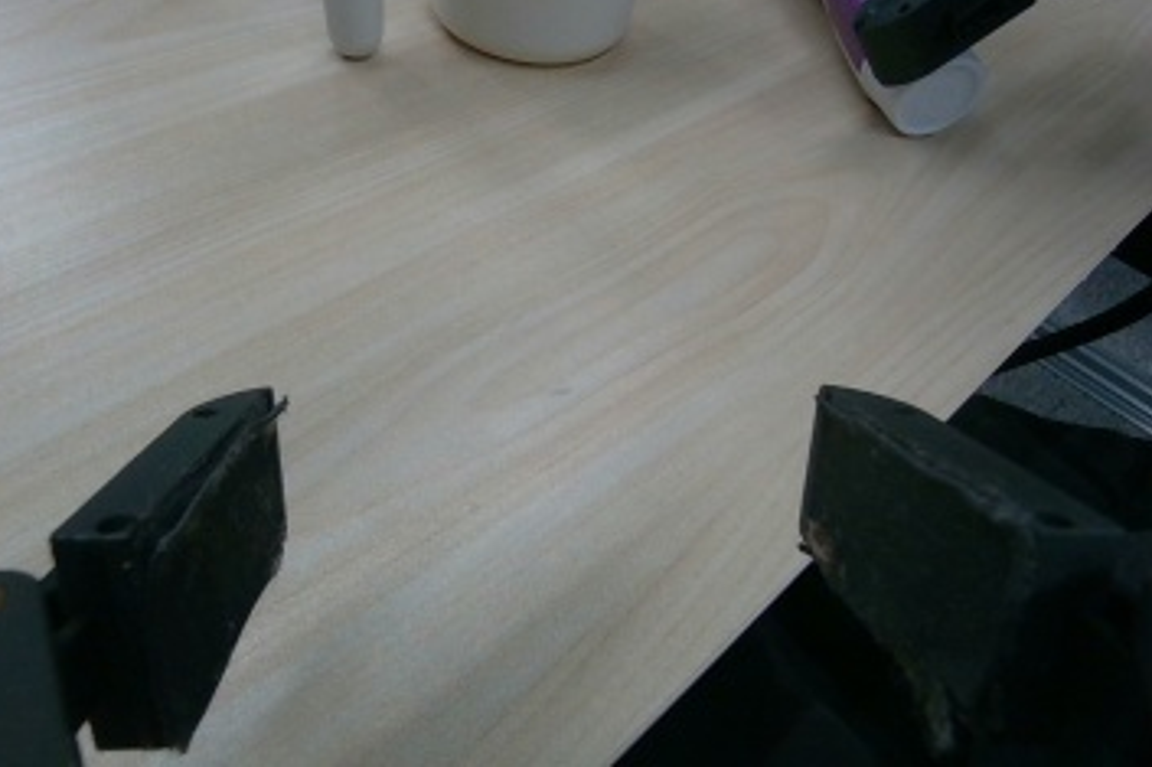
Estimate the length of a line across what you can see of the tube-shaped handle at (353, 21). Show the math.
Real span ≈ 1.7 cm
Edges: (327, 21), (383, 21)
Span in pixels = 383 − 327 = 56 px
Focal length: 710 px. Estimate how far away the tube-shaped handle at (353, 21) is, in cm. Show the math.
Depth = focal length × real span ÷ span in pixels = 710 × 1.7 ÷ 56 = 21.6 cm
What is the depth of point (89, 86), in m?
0.204
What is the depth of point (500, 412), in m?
0.150
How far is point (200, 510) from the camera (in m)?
0.072
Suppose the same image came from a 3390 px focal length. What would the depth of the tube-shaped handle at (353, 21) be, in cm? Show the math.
Depth = focal length × real span ÷ span in pixels = 3390 × 1.7 ÷ 56 = 102.9 cm
